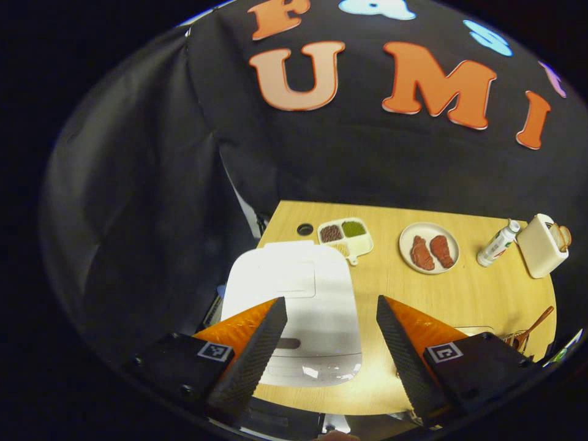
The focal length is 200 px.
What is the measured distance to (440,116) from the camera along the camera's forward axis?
0.362 meters

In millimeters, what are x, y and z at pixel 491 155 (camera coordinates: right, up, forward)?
(615, 252, 352)

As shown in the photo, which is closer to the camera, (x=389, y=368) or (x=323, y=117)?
(x=389, y=368)

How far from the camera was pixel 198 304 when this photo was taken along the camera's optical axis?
828 millimetres

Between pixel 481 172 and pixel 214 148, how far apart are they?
43.32 inches

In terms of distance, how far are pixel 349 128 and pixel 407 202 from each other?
37.1 cm

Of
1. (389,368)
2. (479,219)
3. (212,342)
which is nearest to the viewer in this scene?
(212,342)

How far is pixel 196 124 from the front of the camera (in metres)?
0.683

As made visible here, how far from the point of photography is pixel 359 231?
0.577 m

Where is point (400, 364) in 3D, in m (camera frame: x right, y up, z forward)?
(0.053, -0.090, 0.067)

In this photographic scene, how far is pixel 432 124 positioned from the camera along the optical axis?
1.288 feet

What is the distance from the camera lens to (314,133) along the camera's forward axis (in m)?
0.576

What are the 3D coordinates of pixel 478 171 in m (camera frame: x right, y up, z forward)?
(0.596, 0.195, 0.413)

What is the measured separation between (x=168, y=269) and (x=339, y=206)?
73.3 centimetres

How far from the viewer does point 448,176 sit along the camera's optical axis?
1.584 feet

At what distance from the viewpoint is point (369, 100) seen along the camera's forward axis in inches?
16.87

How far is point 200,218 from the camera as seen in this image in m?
0.837

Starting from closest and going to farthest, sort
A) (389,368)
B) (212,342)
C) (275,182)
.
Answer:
(212,342)
(389,368)
(275,182)

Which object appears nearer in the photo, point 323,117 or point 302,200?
point 323,117

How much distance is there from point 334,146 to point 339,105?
16.0cm

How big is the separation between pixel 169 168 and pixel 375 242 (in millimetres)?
793

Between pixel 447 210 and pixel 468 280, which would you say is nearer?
pixel 468 280

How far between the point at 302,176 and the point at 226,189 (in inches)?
18.85
